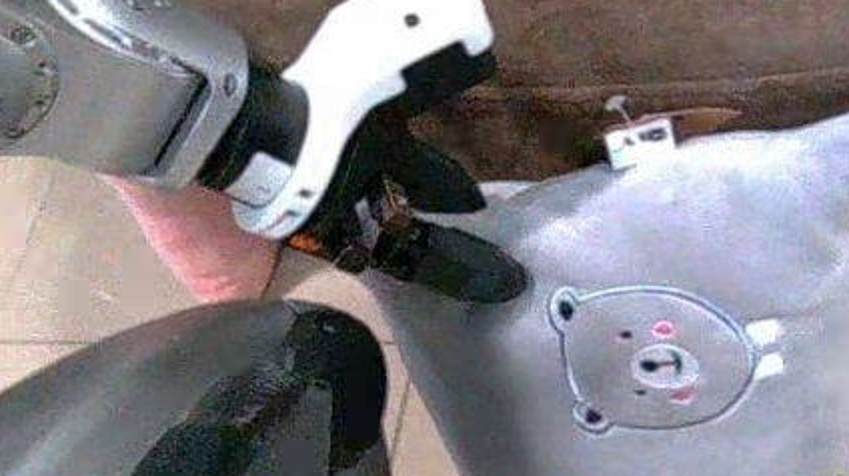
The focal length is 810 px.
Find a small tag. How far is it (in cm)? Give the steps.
Location: (643, 143)
Endpoints: (607, 151), (673, 135)
Size in the image = √((673 - 607)² + (151 - 135)²) = 68 px
Actual size ≈ 2.6 cm
Distance = focal length × actual size / size in the image = 810 × 2.6 / 68 = 31.0 cm
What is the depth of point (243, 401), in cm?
8.1
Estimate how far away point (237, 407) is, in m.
0.080
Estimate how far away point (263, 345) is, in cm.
40.1
